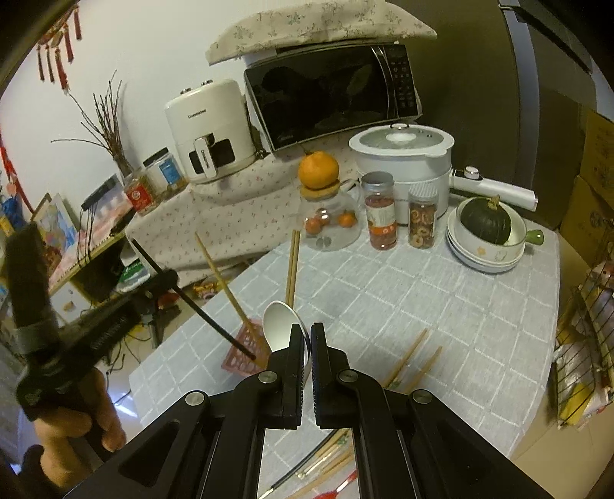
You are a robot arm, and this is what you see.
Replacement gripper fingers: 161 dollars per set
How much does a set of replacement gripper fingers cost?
161 dollars
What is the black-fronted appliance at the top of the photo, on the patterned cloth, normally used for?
It is a microwave, used for heating food.
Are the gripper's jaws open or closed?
The gripper looks closed, or very nearly so.
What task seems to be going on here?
Putting utensils into a basket
For the log: distance between the white spoon at (283, 326) and the table at (441, 307) in centimetres?
29.8 centimeters
Out of the table at (441, 307) and point (151, 126), which one is the farther away?
point (151, 126)
